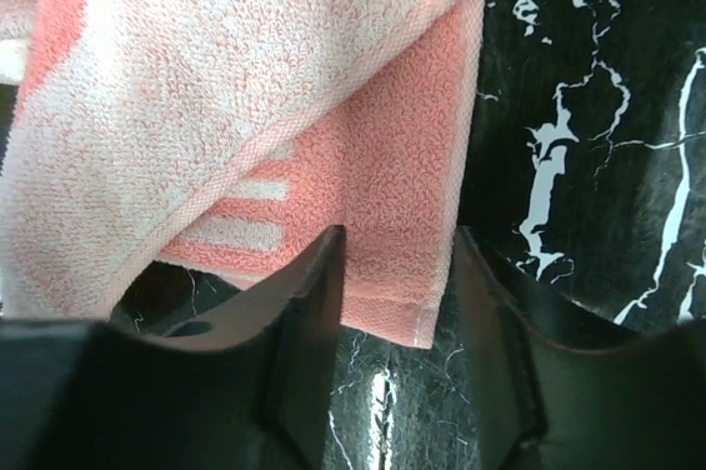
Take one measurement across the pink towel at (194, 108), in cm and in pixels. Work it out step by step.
Physical span ≈ 13.0 cm
Endpoints: (16, 108), (470, 108)
Span in pixels = 470 - 16 = 454 px
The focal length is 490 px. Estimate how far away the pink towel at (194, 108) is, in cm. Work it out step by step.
Distance = focal length × physical span / span in pixels = 490 × 13.0 / 454 = 14.0 cm
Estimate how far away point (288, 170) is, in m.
0.154
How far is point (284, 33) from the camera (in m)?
0.130
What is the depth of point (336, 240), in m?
0.131
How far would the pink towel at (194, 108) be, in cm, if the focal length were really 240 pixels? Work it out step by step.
Distance = focal length × physical span / span in pixels = 240 × 13.0 / 454 = 6.9 cm
